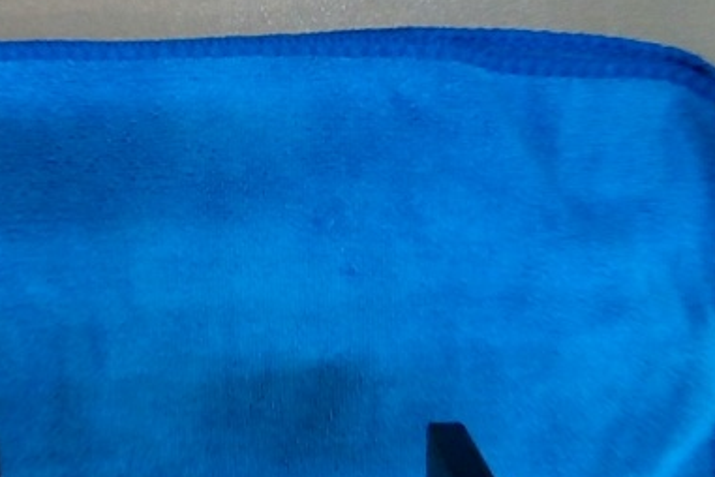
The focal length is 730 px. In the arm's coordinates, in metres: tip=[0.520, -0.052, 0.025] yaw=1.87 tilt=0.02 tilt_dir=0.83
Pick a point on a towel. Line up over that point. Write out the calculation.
Towel: at (203, 307)
Where the gripper would land: (218, 394)
Error right in the image ≈ -0.002 m
Error up in the image ≈ 0.023 m
Image right, in the arm's axes = (cos(yaw), sin(yaw)) = (cos(1.87), sin(1.87)) = (-0.295, 0.956)
Image up, in the arm's axes = (-sin(yaw), cos(yaw)) = (-0.956, -0.295)
Move = error right · image right + error up · image up = -0.002 · (-0.295, 0.956) + 0.023 · (-0.956, -0.295) = (-0.021, -0.009) m
Target = tip + move = (0.520, -0.052) + (-0.021, -0.009) = (0.499, -0.061) m
Length of the move = √((-0.021)² + (-0.009)²) = 0.023 m
Already lined up (within 0.02 m)? 0.023 ≥ 0.02, so no
